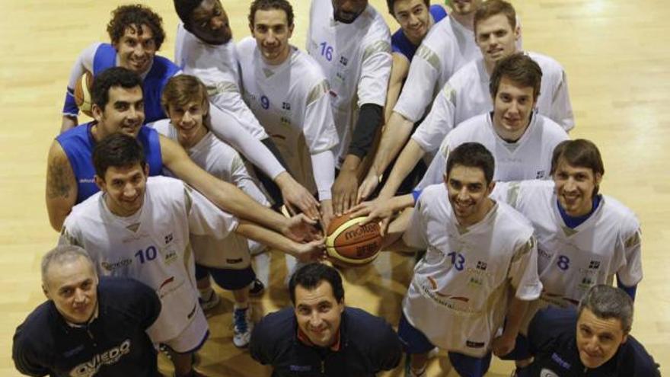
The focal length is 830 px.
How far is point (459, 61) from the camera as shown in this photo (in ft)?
13.6

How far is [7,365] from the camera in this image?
4.23 m

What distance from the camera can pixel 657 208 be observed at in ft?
16.5

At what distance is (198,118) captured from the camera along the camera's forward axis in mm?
3754

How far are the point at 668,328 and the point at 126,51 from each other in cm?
308

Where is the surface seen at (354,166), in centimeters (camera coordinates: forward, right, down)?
(402, 9, -11)

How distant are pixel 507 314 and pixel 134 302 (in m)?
1.55

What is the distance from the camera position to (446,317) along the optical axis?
3578 millimetres

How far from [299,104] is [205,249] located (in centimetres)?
87

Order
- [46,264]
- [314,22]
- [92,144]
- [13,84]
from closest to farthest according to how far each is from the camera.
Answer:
[46,264] → [92,144] → [314,22] → [13,84]

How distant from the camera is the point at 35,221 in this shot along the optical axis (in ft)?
16.9

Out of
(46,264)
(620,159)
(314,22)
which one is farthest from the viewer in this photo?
(620,159)

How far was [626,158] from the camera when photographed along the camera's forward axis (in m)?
5.46

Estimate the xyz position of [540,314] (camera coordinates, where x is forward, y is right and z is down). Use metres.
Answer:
(3.21, 0.80, 0.49)

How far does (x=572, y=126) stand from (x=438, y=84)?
70cm

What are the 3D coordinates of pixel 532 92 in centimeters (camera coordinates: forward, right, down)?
(347, 83, -40)

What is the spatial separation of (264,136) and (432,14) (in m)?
1.20

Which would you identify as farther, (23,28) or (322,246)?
(23,28)

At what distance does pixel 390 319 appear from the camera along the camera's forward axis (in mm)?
4492

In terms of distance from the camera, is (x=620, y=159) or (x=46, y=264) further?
(x=620, y=159)

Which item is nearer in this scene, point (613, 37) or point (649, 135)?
point (649, 135)

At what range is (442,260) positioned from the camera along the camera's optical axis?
11.3 feet

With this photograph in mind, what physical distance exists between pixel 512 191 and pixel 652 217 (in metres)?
1.92
